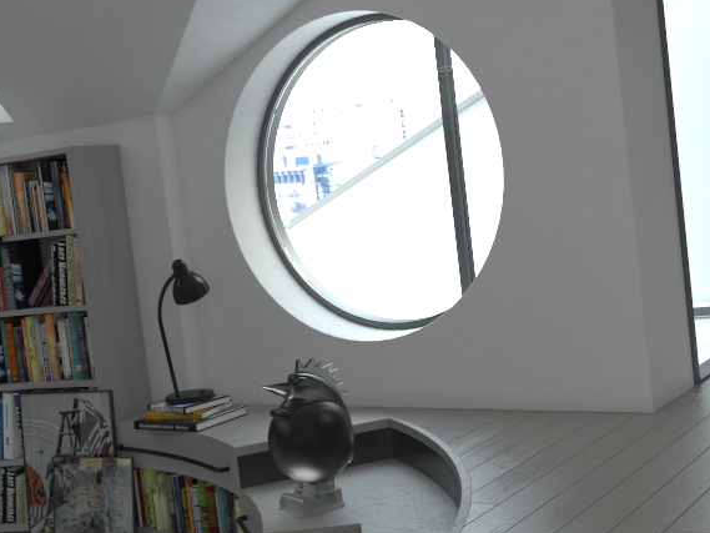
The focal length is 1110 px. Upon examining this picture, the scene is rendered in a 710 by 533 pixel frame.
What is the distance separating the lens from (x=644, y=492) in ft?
10.9

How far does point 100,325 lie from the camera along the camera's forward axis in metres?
5.34

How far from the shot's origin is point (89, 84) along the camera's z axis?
17.2 feet

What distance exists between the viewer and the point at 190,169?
5465 mm

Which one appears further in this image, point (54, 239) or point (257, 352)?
point (54, 239)

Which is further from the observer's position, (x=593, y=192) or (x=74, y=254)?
(x=74, y=254)

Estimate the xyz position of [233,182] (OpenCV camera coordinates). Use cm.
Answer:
(-60, -41, 542)

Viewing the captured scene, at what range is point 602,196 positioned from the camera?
4.36 m

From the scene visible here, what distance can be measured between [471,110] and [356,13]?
122ft

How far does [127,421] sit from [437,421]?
1619 millimetres

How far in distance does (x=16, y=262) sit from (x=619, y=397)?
3.00 m

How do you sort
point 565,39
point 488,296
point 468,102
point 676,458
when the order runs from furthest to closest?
point 468,102 > point 488,296 > point 565,39 > point 676,458

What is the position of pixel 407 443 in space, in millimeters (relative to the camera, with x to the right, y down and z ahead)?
(213, 731, 4597)

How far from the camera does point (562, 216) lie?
14.6 feet

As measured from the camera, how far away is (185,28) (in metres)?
4.65

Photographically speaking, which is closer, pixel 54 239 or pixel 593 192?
pixel 593 192

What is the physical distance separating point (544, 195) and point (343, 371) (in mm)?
1272

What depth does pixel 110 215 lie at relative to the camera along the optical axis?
5.45 m

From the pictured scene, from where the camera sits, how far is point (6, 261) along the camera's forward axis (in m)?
5.52

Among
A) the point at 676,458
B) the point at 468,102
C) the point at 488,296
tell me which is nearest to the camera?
the point at 676,458

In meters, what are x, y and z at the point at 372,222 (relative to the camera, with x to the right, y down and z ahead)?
(0.38, -0.99, 25.35)

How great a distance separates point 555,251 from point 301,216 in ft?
69.7

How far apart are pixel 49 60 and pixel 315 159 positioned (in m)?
30.9
